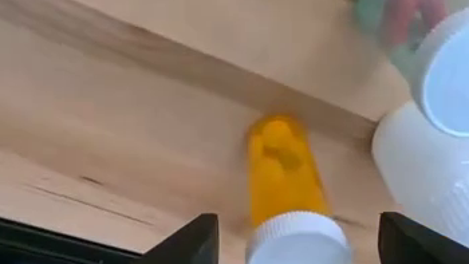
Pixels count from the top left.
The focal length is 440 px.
<question>Which of the orange bottle seen at (x=284, y=181) or the greenish bottle seen at (x=456, y=48) could a straight wire from the camera reach only using the longer length?</question>
<answer>The orange bottle.</answer>
<question>After a 90-degree counterclockwise rotation of the image, is the greenish bottle seen at (x=456, y=48) positioned below or above the orange bottle seen at (x=284, y=181)?</question>
<answer>Above.</answer>
<question>Putting the orange bottle seen at (x=284, y=181) into the spot the greenish bottle seen at (x=456, y=48) currently occupies means moving it which way in the image, right or left?</question>
<answer>Right.</answer>
<question>After turning the picture upside down, would the greenish bottle seen at (x=456, y=48) end up nearer the top edge than the white bottle seen at (x=462, y=196)?</question>
<answer>No.</answer>
<question>Would the orange bottle seen at (x=284, y=181) need a longer hook than the greenish bottle seen at (x=456, y=48) to pull it in to the camera?</question>
<answer>Yes.</answer>
<question>Would you be wrong to say the white bottle seen at (x=462, y=196) is in neither the centre nor the left of the picture?</question>
<answer>No.</answer>
